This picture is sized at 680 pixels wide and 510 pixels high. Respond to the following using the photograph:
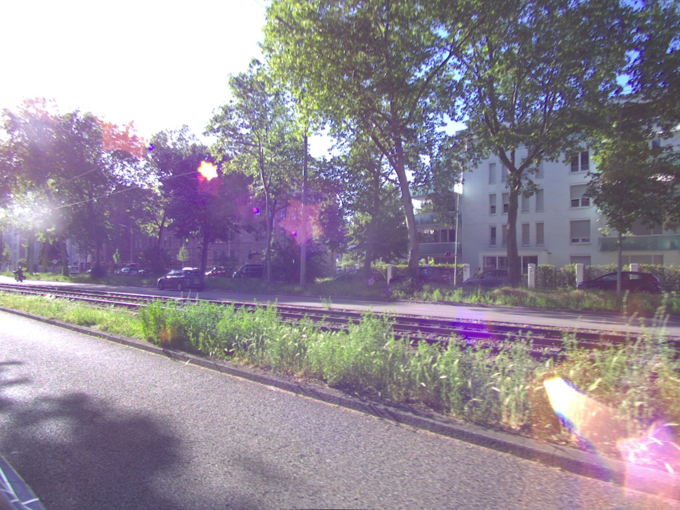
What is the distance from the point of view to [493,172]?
40.3 metres

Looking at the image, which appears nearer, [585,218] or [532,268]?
[532,268]

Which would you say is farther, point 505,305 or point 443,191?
point 443,191

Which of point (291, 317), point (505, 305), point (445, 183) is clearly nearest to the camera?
point (291, 317)

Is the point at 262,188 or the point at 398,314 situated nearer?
the point at 398,314

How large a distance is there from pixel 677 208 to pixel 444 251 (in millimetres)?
22838

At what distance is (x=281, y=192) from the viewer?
105ft

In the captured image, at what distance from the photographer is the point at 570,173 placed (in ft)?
118

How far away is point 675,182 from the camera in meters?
18.1

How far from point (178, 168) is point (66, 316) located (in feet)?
109

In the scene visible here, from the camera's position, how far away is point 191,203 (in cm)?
3914

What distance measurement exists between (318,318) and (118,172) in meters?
42.0

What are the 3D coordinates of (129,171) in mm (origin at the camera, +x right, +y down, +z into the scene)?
(-22106, -8508, 44080)

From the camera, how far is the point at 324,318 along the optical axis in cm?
1207

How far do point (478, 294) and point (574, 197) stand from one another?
20868mm

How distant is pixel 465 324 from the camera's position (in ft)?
36.2

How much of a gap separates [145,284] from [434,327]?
33.5 m

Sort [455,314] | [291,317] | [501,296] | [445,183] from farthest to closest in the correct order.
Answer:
[445,183] > [501,296] > [455,314] > [291,317]

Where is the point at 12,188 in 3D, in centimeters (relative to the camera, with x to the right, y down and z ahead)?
(-3836, -759, 4887)

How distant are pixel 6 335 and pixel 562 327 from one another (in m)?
12.6

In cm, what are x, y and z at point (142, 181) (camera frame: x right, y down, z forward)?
(-2126, -770, 4529)

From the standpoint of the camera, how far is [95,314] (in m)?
10.4

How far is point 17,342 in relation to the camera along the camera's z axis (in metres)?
7.99
